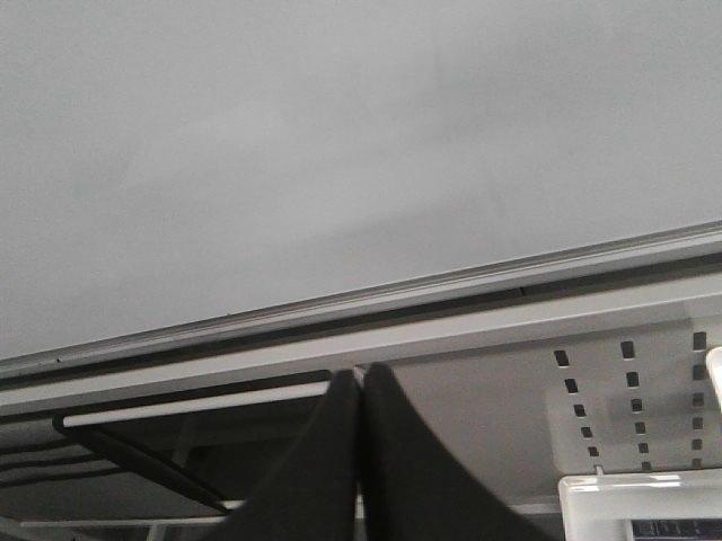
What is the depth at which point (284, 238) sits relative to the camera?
11.34 inches

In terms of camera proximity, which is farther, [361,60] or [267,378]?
[267,378]

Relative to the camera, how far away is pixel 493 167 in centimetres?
24.2

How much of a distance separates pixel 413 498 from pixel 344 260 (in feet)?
0.762

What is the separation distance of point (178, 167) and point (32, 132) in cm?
6.3

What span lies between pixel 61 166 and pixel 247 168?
8.8 cm

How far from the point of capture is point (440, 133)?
231mm

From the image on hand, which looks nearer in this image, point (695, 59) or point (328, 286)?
point (695, 59)

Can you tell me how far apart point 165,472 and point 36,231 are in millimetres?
427

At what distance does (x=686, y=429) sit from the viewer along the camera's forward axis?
43.9 cm

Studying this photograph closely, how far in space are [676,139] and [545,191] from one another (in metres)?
0.054

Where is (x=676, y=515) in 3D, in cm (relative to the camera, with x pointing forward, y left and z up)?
(48.0, -26.8, -22.2)

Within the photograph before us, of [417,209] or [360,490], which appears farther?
[417,209]

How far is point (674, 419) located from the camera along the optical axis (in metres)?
0.426

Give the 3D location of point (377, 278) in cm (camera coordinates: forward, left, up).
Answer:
(30.8, -0.6, -1.1)

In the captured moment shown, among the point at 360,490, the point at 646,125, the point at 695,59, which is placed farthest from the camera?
the point at 646,125

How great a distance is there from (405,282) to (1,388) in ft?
1.272

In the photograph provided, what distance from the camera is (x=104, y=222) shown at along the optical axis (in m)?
0.287

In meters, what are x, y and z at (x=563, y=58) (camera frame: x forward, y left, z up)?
(0.203, -0.072, 0.073)

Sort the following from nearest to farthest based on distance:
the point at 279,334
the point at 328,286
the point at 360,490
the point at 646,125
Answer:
the point at 360,490
the point at 646,125
the point at 328,286
the point at 279,334

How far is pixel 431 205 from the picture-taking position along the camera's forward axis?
0.861 feet

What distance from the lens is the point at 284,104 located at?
0.225m

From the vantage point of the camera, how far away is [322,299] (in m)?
0.326
